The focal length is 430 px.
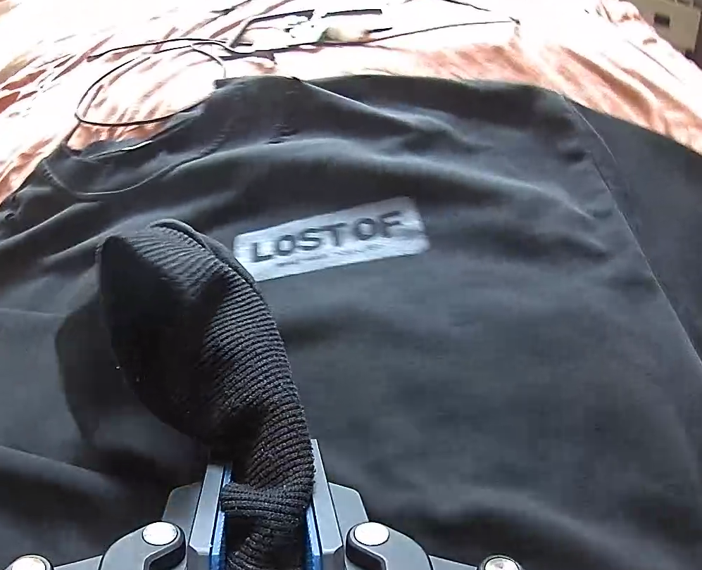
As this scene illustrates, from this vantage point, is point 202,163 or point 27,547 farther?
point 202,163

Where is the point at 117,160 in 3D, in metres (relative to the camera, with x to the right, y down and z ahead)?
(-0.151, -0.089, 0.265)

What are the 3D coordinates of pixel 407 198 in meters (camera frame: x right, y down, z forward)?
(0.030, -0.045, 0.232)

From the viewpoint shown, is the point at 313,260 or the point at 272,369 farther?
the point at 313,260

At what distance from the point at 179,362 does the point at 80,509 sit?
0.10 metres

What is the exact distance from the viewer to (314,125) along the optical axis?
0.27 meters

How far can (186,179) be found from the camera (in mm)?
247

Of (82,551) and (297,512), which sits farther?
(82,551)

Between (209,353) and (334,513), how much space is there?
0.166ft

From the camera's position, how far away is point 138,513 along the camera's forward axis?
0.14 meters

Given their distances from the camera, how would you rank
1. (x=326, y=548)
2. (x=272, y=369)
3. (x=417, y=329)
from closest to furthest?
(x=326, y=548), (x=272, y=369), (x=417, y=329)

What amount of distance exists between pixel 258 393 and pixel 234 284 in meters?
0.03

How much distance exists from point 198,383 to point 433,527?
4.00 inches

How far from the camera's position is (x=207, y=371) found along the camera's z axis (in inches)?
4.24

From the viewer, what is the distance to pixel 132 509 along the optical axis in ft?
0.46

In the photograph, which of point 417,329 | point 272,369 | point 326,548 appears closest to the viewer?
point 326,548

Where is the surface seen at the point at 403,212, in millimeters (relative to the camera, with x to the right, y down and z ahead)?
(28, -38, 229)

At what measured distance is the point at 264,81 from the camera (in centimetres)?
28.1

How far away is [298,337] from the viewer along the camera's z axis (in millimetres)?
192

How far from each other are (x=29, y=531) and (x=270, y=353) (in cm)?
14.0

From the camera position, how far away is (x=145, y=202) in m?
0.24

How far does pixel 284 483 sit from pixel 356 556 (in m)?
0.03

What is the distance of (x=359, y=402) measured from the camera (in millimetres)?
176
